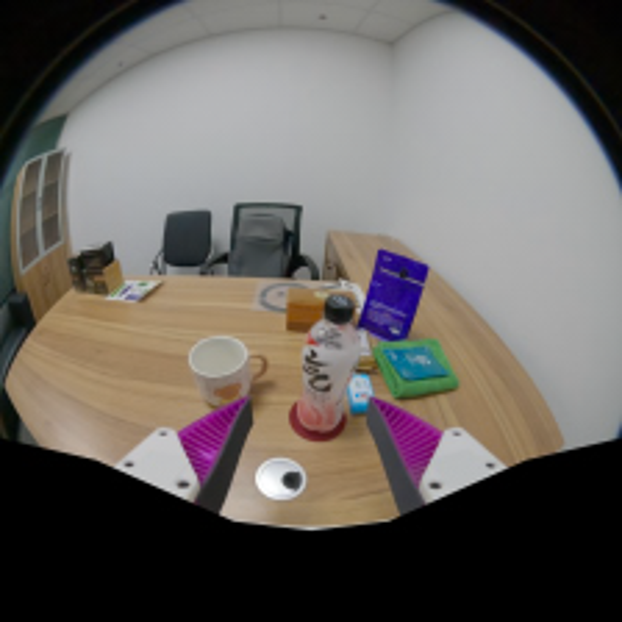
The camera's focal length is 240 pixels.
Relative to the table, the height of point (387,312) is 6.4 centimeters.
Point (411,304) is 9.8 centimeters above the table.
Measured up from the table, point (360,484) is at 0.0 centimeters.
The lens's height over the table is 33.3 centimeters.
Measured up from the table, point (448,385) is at 1.8 centimeters.
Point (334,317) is 20.5 centimeters above the table.
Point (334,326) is 19.2 centimeters above the table.
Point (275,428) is 0.0 centimeters above the table.
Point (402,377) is 3.0 centimeters above the table.
